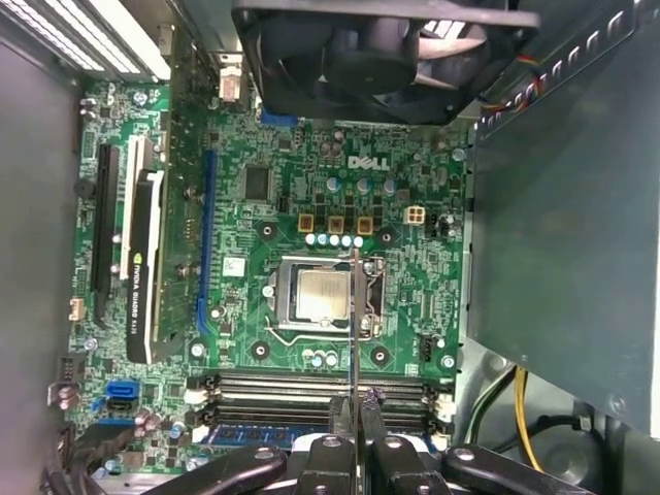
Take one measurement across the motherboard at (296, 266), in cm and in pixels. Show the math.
Real span ~ 24.4 cm
Endpoints: (75, 254), (460, 276)
Span in the image = sqrt((460 - 75)**2 + (276 - 254)**2) = 386 px
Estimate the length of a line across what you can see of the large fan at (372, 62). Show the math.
Real span ~ 9.5 cm
Endpoints: (249, 62), (509, 62)
Span in the image = 509 - 249 = 260 px
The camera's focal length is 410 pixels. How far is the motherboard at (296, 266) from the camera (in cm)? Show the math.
Depth = focal length * real span / span in the image = 410 * 24.4 / 386 = 25.9 cm
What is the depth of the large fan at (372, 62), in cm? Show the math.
Depth = focal length * real span / span in the image = 410 * 9.5 / 260 = 15.0 cm
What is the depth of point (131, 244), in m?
0.19
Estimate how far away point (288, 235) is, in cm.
25.9
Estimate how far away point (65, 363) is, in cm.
24.5
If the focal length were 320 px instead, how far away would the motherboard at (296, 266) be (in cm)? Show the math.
Depth = focal length * real span / span in the image = 320 * 24.4 / 386 = 20.2 cm
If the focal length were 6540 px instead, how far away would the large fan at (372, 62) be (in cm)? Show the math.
Depth = focal length * real span / span in the image = 6540 * 9.5 / 260 = 239.0 cm
